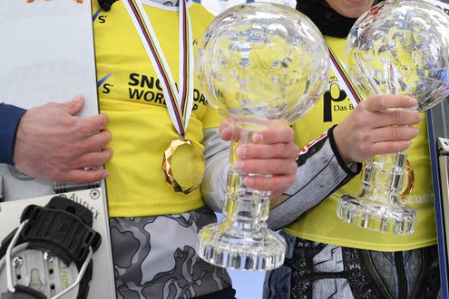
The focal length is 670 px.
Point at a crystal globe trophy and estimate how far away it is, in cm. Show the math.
Location: (256, 95)
Edge pixels: (238, 267), (268, 3)
Span in the image = sqrt((268 - 238)^2 + (267 - 3)^2) = 266 px
Real span: about 33.5 cm
Distance = focal length * real span / span in the image = 670 * 33.5 / 266 = 84.4 cm
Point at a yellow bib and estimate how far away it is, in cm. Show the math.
Location: (326, 209)
Edge pixels: (326, 37), (393, 249)
Span in the image = sqrt((393 - 326)^2 + (249 - 37)^2) = 222 px
Real span: about 37.6 cm
Distance = focal length * real span / span in the image = 670 * 37.6 / 222 = 113.5 cm
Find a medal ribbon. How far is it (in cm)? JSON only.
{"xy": [154, 48], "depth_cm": 115.4}
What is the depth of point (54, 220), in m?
0.97
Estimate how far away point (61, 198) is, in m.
1.01
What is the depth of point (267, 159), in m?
0.85
